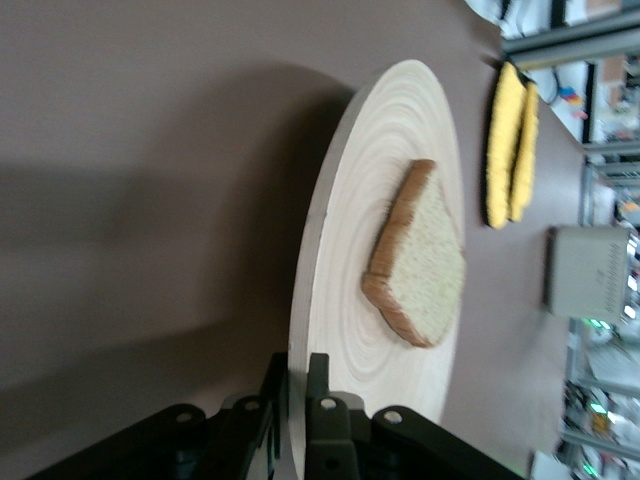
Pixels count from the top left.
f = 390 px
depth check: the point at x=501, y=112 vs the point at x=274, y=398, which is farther point at x=501, y=112
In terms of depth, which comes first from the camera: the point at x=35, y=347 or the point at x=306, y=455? point at x=306, y=455
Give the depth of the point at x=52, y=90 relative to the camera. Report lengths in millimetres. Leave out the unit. 138
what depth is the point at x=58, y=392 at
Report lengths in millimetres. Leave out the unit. 145
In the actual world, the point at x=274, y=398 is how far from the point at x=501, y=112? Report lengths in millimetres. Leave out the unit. 532
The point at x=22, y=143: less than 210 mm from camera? yes
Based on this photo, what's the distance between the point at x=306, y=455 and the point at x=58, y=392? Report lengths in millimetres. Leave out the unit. 112
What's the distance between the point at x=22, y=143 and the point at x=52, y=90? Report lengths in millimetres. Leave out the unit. 22
